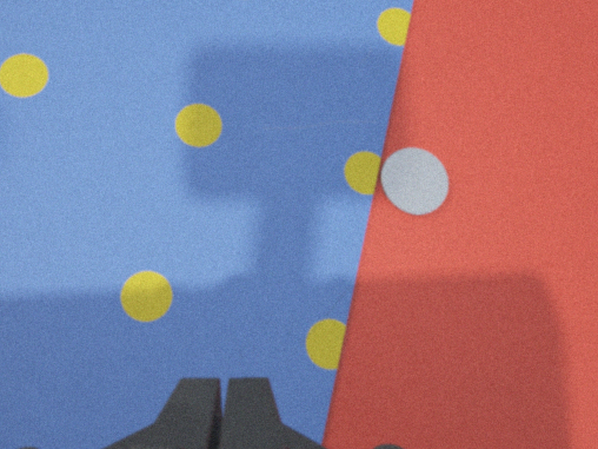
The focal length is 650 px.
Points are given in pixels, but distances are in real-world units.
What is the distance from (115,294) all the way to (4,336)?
2.9cm

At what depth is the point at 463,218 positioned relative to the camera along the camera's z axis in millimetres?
192

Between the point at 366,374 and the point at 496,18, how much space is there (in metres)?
0.12

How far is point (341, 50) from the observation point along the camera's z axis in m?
0.20

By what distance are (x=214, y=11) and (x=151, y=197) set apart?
0.06 meters

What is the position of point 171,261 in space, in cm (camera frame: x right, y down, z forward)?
(-3.4, 1.0, 17.3)

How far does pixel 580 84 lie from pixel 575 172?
31 mm

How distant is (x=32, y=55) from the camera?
0.18 metres

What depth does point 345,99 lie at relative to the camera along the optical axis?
19.4cm

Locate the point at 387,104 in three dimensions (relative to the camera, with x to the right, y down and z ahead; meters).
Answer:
(0.027, -0.036, 0.196)

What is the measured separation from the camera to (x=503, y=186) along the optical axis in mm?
197

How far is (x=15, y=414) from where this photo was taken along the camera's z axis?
6.21 inches

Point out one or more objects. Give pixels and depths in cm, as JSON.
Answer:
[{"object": "coin", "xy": [413, 182], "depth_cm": 19.0}]

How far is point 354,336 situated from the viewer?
17.8 cm

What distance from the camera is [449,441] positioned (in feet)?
0.58
